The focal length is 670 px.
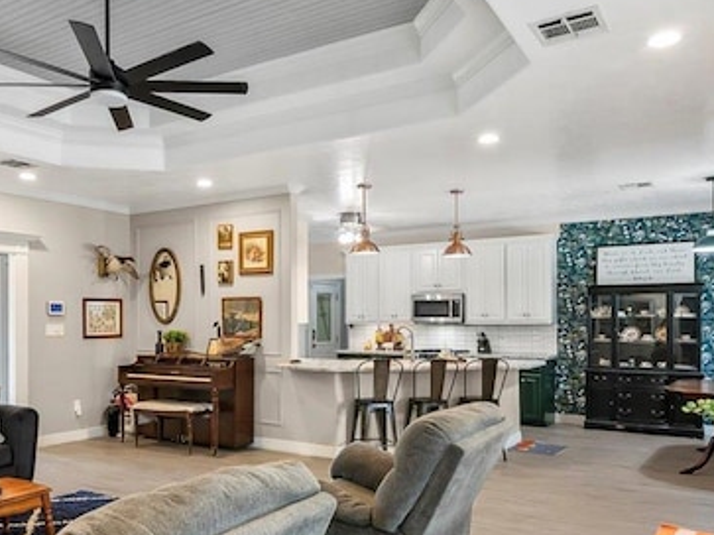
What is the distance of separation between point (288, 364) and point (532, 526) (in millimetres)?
2983

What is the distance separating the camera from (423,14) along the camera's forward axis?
420 cm

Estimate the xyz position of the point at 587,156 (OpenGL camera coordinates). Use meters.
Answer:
(1.84, 0.88, -5.72)

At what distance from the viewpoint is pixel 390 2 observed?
13.5 feet

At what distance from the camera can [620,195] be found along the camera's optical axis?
7.39m

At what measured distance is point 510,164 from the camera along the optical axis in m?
5.95

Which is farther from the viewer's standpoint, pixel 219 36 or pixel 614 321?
pixel 614 321

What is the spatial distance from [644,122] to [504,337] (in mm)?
4885

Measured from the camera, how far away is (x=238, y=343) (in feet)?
22.5

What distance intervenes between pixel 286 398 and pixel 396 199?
2492 mm

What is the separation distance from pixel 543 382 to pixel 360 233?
3.33 m

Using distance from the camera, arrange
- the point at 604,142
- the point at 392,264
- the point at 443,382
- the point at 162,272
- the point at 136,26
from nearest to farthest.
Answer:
1. the point at 136,26
2. the point at 604,142
3. the point at 443,382
4. the point at 162,272
5. the point at 392,264

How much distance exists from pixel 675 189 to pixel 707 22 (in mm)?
4122

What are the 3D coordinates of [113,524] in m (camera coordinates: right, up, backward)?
(-0.47, -0.50, -1.22)

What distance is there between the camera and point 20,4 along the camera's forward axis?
13.0 ft

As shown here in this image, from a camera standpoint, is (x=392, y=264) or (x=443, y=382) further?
(x=392, y=264)

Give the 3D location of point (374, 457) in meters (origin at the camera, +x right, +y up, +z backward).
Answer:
(0.08, -0.95, -3.31)

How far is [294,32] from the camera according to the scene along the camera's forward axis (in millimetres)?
4475

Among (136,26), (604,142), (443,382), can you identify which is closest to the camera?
(136,26)

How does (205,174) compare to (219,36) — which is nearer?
(219,36)

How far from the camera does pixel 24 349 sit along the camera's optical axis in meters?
6.56

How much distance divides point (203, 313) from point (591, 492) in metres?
4.28

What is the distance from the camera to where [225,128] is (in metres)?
5.48
